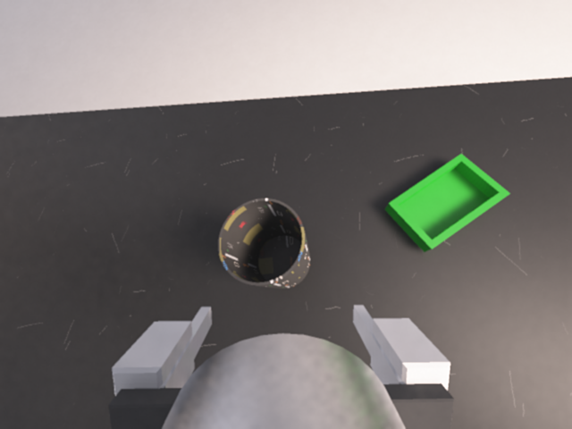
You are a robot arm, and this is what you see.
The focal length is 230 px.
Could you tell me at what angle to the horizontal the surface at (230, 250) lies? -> 90°
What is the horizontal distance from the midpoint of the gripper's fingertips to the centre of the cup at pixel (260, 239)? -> 7 cm
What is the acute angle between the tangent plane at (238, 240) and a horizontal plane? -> 89°
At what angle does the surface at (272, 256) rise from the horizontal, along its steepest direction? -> 0°
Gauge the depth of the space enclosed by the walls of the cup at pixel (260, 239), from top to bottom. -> 12 cm
